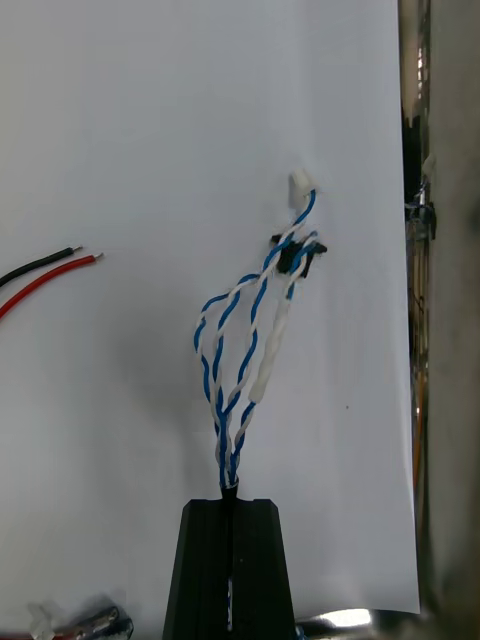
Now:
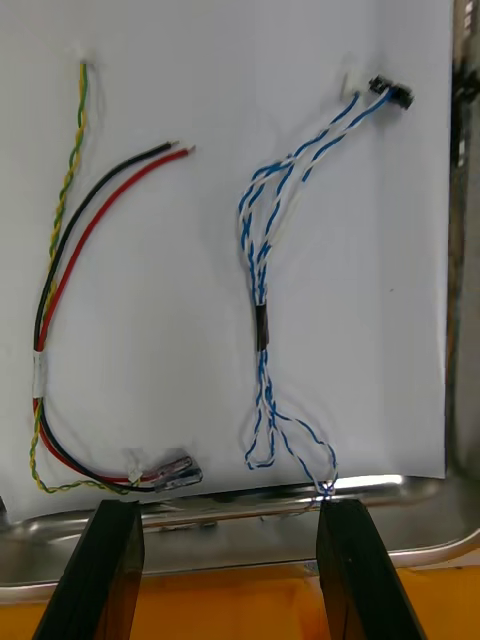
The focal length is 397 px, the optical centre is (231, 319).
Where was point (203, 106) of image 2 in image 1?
[111, 206]
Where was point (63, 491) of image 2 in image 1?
out of view
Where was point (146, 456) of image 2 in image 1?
[60, 609]
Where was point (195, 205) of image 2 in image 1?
[107, 321]
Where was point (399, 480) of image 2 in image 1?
[368, 619]
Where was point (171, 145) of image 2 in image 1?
[73, 251]
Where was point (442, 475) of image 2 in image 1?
[416, 610]
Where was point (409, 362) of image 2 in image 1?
[374, 487]
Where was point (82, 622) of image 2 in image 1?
on the gripper
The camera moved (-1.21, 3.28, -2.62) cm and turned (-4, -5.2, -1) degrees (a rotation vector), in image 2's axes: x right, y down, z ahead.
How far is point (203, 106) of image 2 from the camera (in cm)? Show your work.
In image 1: (111, 206)
Lens distortion: small
Without the rotation = (111, 206) rotated by (4, 5.2, 1) degrees = (149, 177)
Disparity in y = 177 - 106 = 71 px
Pixels from centre = 177 - 319 = -142 px
Depth = (focal length * move down - pixels from centre * move ahead) / disparity = (397 * 3.28 - (-142) * (-2.62)) / 71 = (1302.16 - 372.04) / 71 = 930.12 / 71 = 13.1 cm
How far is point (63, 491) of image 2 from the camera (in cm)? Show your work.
In image 1: out of view, so can't triangulate
Depth by eye ~ 19.3 cm
